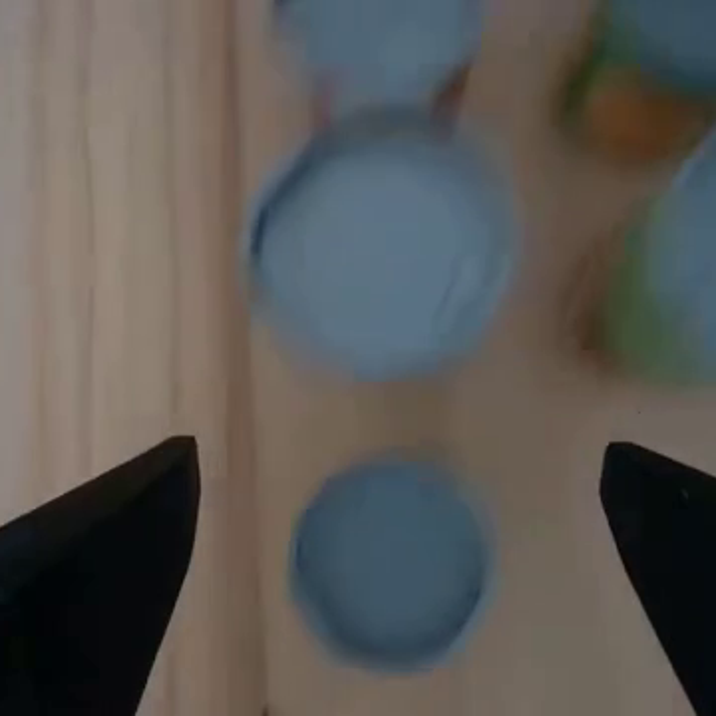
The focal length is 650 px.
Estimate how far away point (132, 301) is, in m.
0.280
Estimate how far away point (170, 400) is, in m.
0.275
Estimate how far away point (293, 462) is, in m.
0.236
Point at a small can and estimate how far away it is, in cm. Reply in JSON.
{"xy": [394, 557], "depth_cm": 19.6}
